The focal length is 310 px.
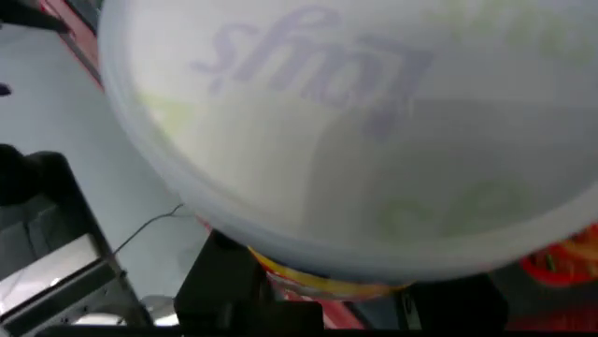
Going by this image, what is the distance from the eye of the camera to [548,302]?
0.307 m

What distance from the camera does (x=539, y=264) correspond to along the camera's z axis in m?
0.296

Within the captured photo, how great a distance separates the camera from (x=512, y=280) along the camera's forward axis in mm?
319

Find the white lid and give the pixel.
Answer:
[345, 122]
